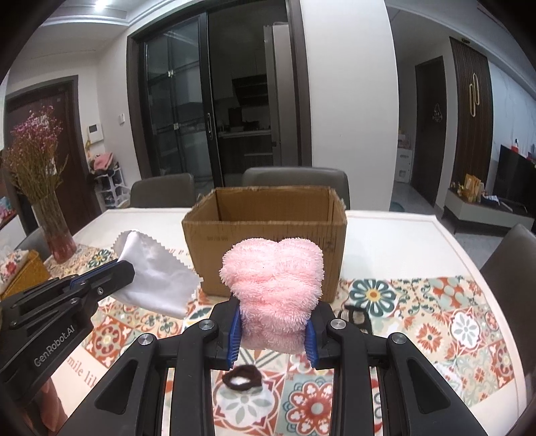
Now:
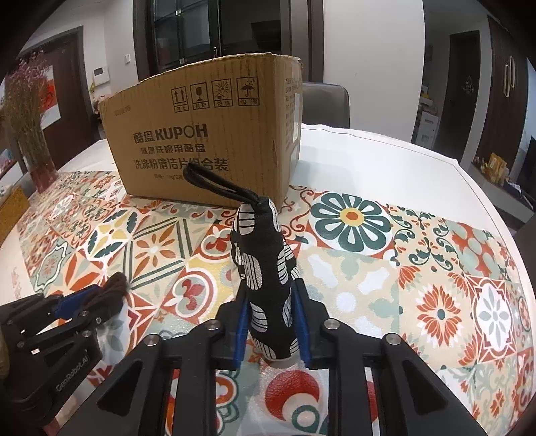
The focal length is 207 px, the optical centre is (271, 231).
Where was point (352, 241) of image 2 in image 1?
[377, 311]
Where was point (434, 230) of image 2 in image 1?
[421, 289]
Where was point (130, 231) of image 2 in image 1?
hidden
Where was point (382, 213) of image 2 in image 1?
[389, 287]
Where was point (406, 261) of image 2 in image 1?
[406, 314]
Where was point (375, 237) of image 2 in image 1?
[388, 305]
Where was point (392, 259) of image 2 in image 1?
[399, 315]
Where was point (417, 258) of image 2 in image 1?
[413, 311]
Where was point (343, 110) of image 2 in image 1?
[344, 192]
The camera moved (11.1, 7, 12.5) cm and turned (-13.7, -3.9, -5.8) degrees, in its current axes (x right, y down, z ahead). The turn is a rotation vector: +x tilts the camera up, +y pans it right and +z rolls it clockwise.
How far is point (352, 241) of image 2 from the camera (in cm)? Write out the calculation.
Same point in image 1: (377, 311)
Lens distortion: too large to triangulate
Depth: about 18.4 cm
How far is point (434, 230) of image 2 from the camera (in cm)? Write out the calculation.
Same point in image 1: (421, 289)
Lens distortion: too large to triangulate
Depth: about 19.1 cm
